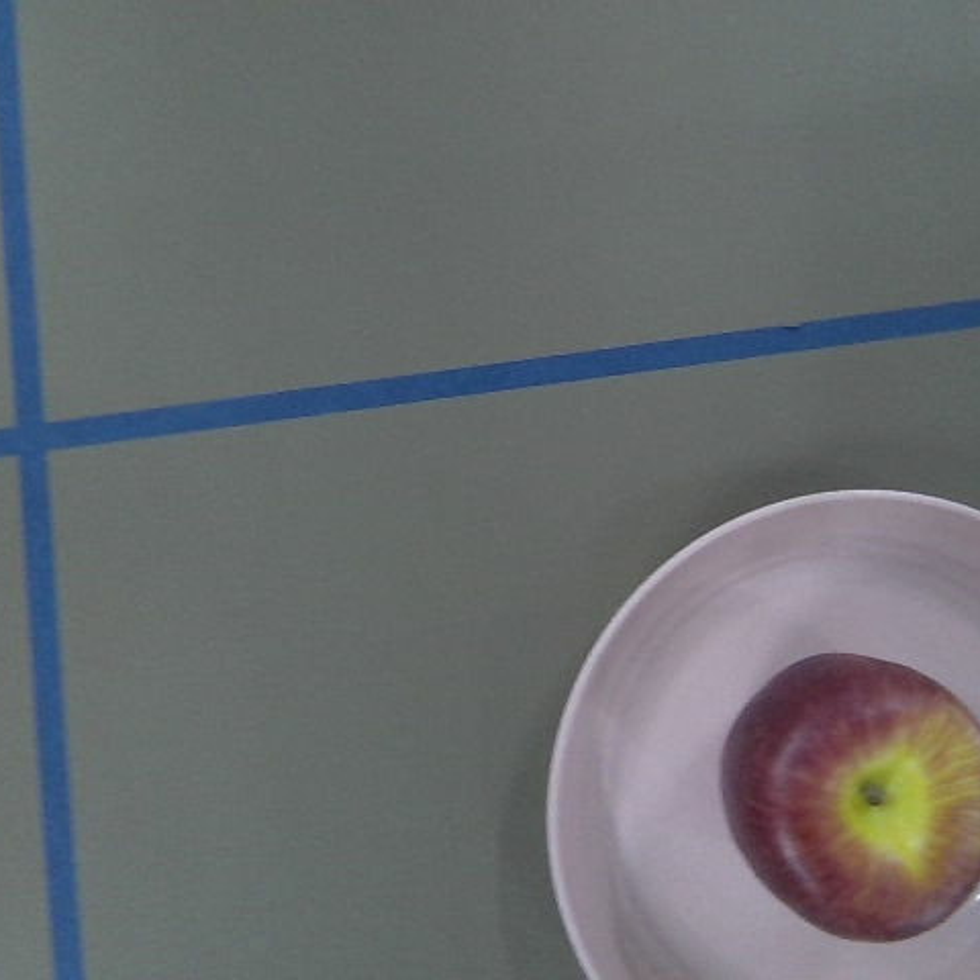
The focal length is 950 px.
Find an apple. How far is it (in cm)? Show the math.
Pixel: (860, 770)
Edges: (776, 896), (948, 693)
Apparent span = √((948 − 776)² + (896 − 693)²) = 266 px
Actual span ≈ 7.5 cm
Depth = focal length × actual span / apparent span = 950 × 7.5 / 266 = 26.8 cm
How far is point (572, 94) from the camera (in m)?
0.343
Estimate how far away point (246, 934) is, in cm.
32.3
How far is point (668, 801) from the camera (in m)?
0.321
